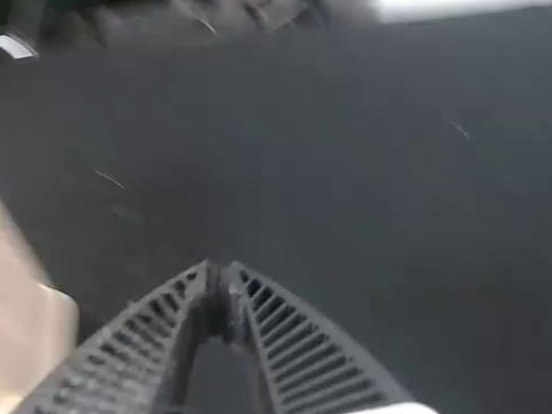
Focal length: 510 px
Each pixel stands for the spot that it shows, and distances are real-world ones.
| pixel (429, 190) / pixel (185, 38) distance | 0.22 m |
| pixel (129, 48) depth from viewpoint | 0.39 m |
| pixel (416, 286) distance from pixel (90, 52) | 0.29 m |
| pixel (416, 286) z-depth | 0.30 m |
